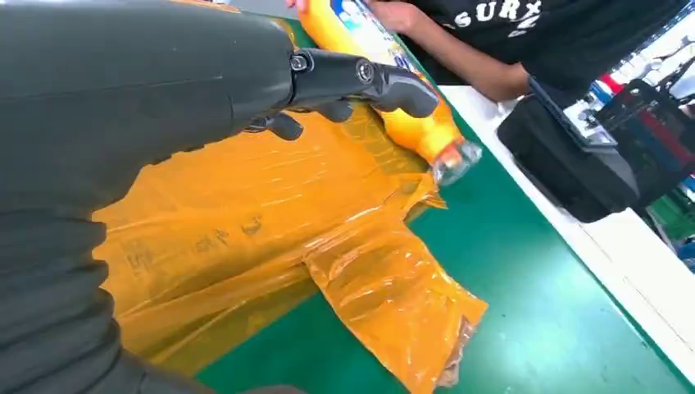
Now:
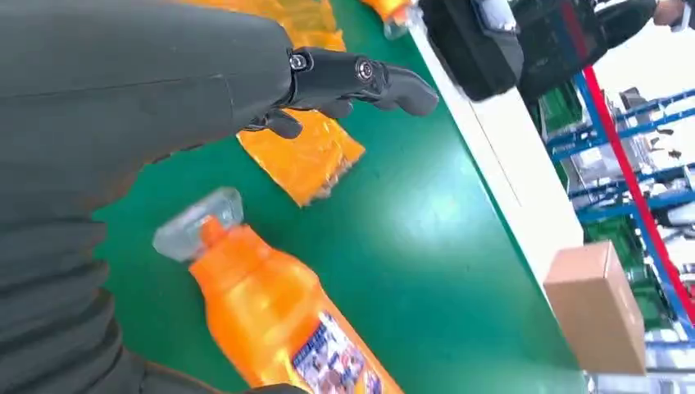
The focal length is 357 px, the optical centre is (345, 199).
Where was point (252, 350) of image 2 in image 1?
out of view
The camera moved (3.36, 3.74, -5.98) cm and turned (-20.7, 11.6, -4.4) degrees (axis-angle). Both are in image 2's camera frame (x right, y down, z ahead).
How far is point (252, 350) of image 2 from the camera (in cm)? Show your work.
In image 1: out of view, so can't triangulate
Estimated depth ≈ 22.5 cm
